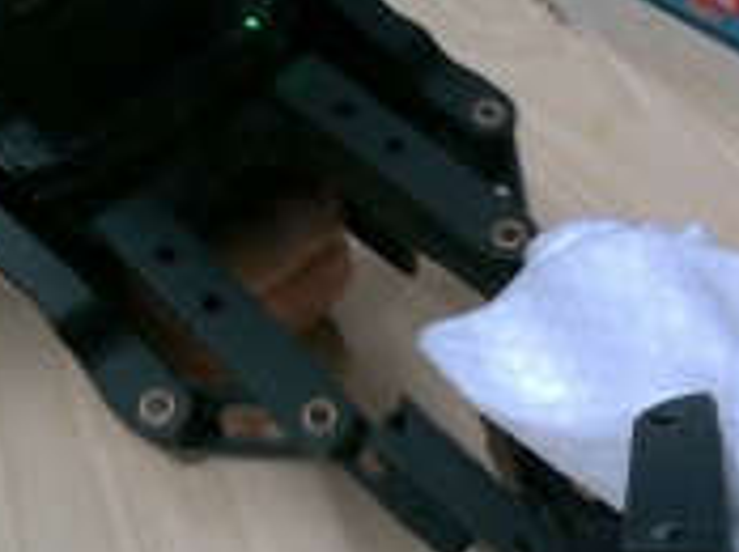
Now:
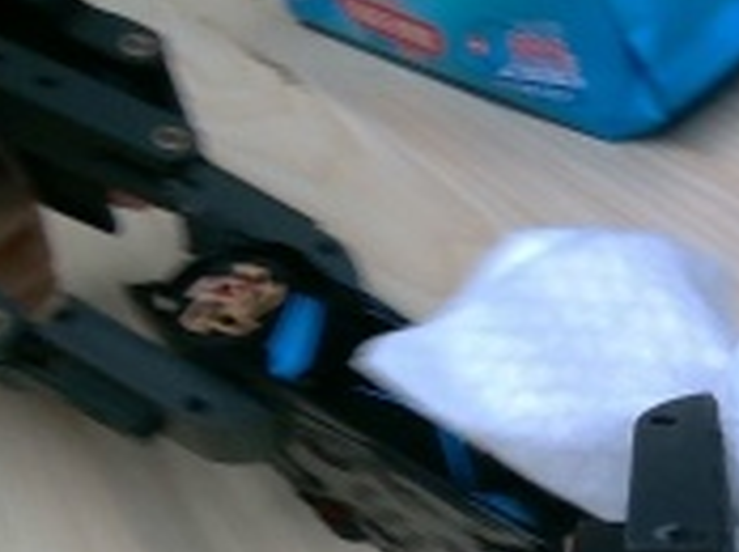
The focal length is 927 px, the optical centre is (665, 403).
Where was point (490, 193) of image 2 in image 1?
out of view
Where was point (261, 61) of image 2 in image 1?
out of view
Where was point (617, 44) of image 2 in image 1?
out of view
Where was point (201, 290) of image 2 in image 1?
moved
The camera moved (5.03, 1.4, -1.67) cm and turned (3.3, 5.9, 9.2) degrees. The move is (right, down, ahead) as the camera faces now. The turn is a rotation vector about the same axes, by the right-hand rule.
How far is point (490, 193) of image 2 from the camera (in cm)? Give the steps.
In image 1: out of view, so can't triangulate
Depth by eye: about 28.0 cm
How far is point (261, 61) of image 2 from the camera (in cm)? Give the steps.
In image 1: out of view, so can't triangulate
Depth by eye: about 35.6 cm
